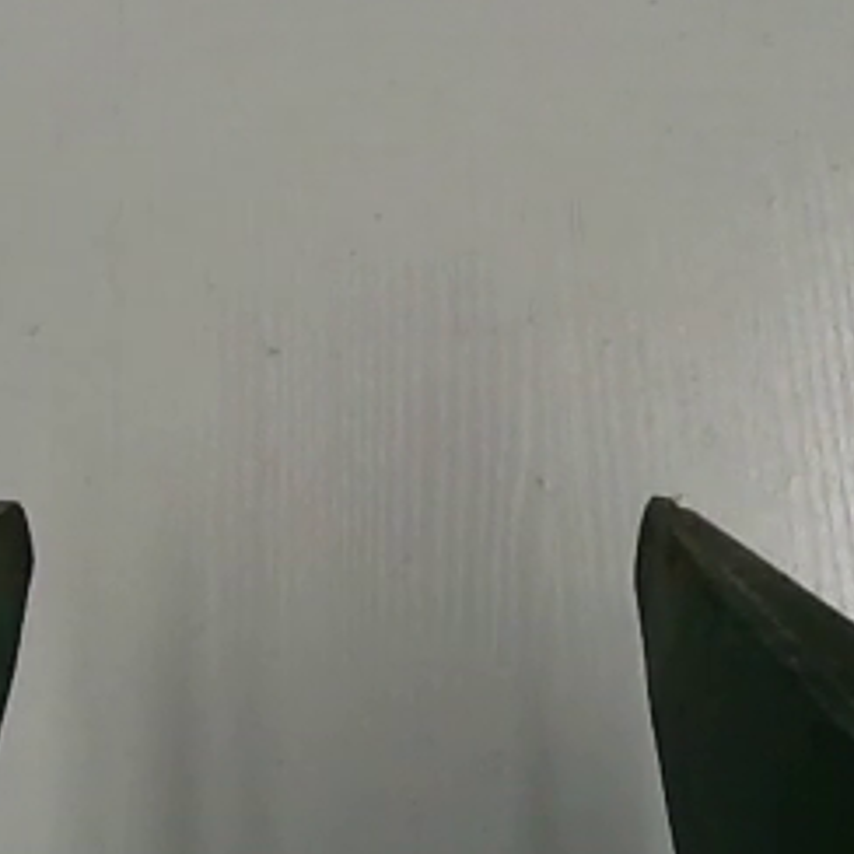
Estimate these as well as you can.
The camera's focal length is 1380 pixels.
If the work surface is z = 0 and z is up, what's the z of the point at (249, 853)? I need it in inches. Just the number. 0.0
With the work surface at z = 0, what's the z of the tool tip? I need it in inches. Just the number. 6.5
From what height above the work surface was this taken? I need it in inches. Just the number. 12.1
